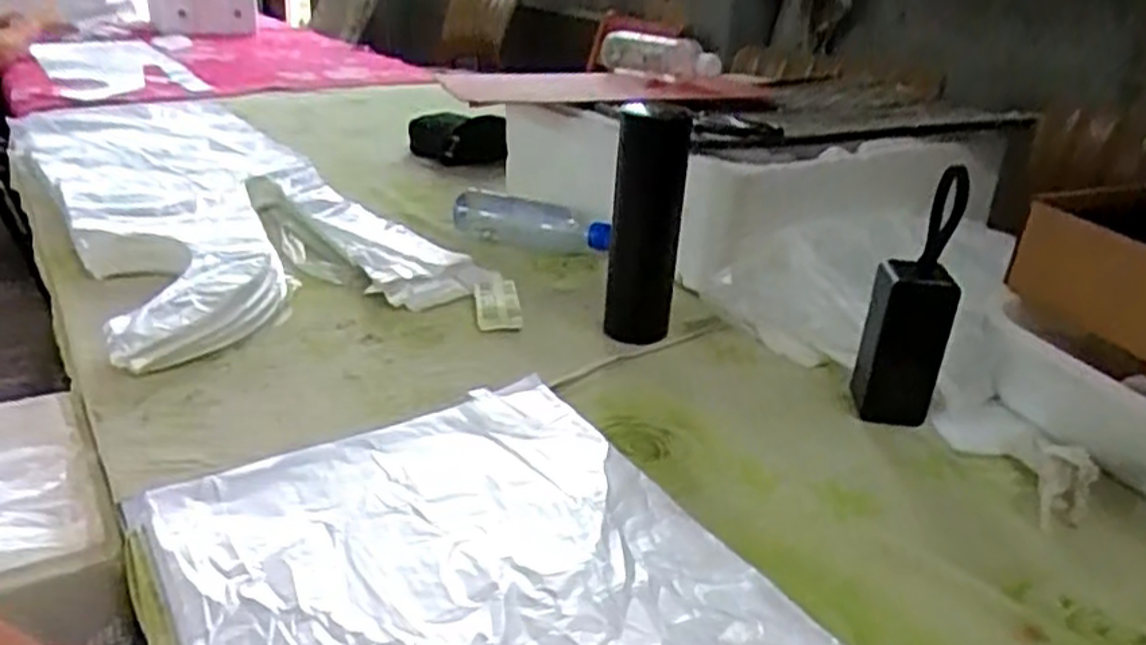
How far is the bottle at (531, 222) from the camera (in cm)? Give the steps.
Opposite edges: (452, 207), (611, 238)
True size ≈ 20.0 cm
Size in pixels = √((611 − 452)² + (238 − 207)²) = 162 px
Focal length ≈ 850 px
Distance = focal length × true size / size in pixels = 850 × 20.0 / 162 = 104.9 cm
